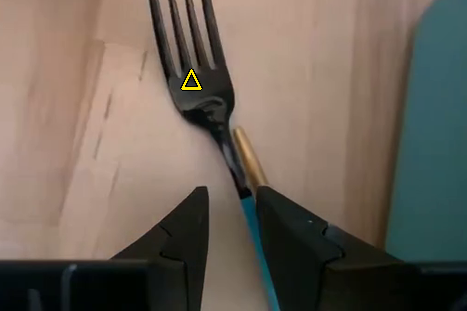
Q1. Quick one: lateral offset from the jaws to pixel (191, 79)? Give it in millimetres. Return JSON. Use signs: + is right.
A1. {"right_mm": -17}

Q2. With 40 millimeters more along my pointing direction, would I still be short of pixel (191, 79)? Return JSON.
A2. {"answer": false}

